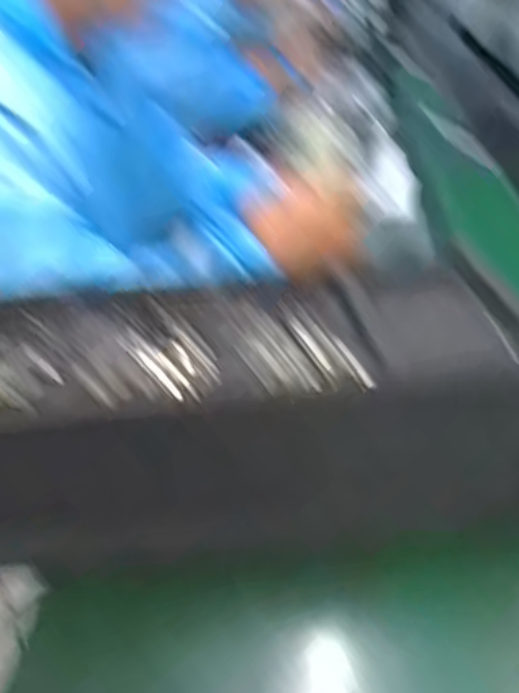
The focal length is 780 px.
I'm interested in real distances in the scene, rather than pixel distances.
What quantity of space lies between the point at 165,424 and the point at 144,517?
74 mm

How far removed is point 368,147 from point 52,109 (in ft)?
1.465

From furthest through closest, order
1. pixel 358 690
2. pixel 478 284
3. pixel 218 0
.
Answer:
1. pixel 218 0
2. pixel 478 284
3. pixel 358 690

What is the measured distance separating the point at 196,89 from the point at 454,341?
33.41 inches

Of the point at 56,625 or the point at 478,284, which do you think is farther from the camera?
the point at 478,284

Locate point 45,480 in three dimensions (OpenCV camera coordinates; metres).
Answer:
(-0.149, 0.094, 0.545)

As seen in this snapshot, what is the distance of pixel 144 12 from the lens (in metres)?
1.082

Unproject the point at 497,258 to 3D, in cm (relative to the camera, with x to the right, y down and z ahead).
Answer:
(47.3, -16.8, 158.0)

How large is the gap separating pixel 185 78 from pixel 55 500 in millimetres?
908

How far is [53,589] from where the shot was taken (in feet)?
1.877

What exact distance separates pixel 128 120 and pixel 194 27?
0.525 feet

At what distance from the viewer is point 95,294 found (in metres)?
0.688

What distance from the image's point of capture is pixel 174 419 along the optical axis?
1.856 ft

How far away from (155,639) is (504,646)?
0.884 ft

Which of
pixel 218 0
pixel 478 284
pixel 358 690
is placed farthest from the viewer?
pixel 218 0

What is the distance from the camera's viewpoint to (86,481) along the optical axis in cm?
55.7

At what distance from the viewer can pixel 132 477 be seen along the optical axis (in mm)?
568

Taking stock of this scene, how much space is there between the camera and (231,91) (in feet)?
4.786

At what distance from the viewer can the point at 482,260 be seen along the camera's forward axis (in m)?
1.578

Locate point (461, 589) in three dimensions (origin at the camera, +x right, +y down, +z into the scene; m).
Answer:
(0.154, 0.185, 0.575)

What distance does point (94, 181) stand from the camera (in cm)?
133.0

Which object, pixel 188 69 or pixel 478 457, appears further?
pixel 188 69

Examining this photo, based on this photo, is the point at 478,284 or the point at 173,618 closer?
the point at 173,618
